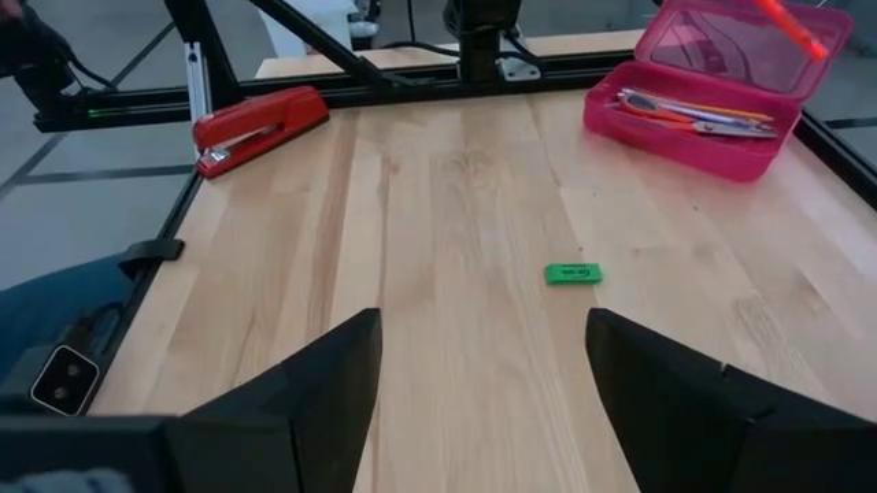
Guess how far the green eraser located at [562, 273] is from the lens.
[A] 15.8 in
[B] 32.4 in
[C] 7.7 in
[A]

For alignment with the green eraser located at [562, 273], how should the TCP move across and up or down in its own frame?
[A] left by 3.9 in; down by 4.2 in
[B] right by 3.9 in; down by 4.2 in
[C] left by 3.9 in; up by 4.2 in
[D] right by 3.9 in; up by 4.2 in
[B]

